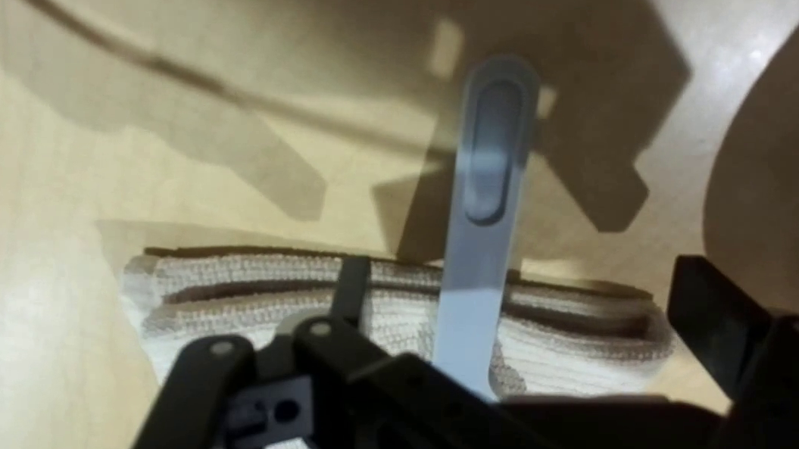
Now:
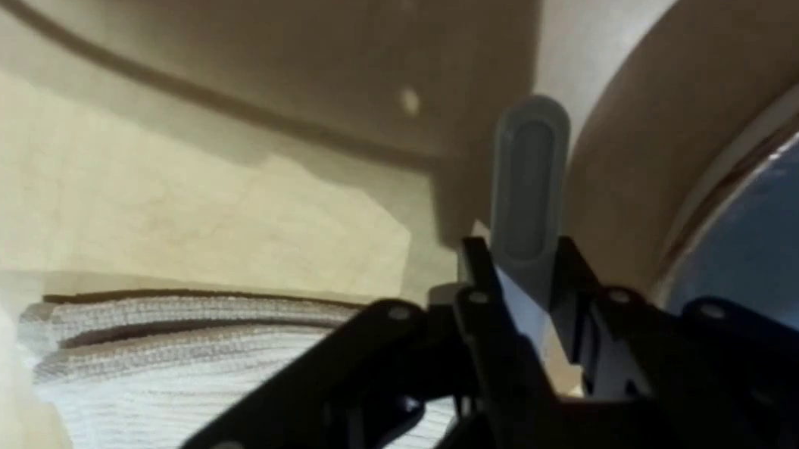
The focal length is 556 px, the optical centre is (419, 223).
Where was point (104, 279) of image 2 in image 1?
[207, 233]
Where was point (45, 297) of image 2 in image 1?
[146, 250]
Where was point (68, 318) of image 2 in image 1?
[172, 272]
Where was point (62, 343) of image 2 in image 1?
[166, 297]
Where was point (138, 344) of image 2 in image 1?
[246, 302]
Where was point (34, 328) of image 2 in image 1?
[139, 281]
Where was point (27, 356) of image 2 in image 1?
[131, 309]
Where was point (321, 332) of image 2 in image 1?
[432, 300]
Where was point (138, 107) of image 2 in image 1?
[260, 44]
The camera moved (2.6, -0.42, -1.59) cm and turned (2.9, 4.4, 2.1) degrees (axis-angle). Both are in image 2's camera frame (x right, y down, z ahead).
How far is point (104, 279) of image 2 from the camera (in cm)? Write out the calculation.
Same point in image 1: (207, 233)
Lens distortion: small
Corrected for the turn = (207, 233) rotated by (-2.9, -4.4, -2.1) degrees = (157, 271)
Disparity in x = 157 - 104 = 53 px
Pixels from centre = 157 - 419 = -262 px
Depth = (focal length * move right - pixels from centre * move ahead) / disparity = (556 * 2.6 - (-262) * (-1.59)) / 53 = (1445.6 - 416.58) / 53 = 1029.02 / 53 = 19.4 cm
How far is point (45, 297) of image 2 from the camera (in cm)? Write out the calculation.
Same point in image 1: (146, 250)
Lens distortion: small
Corrected for the turn = (146, 250) rotated by (-2.9, -4.4, -2.1) degrees = (91, 291)
Disparity in x = 91 - 45 = 46 px
Pixels from centre = 91 - 419 = -328 px
Depth = (focal length * move right - pixels from centre * move ahead) / disparity = (556 * 2.6 - (-328) * (-1.59)) / 46 = (1445.6 - 521.52) / 46 = 924.08 / 46 = 20.1 cm
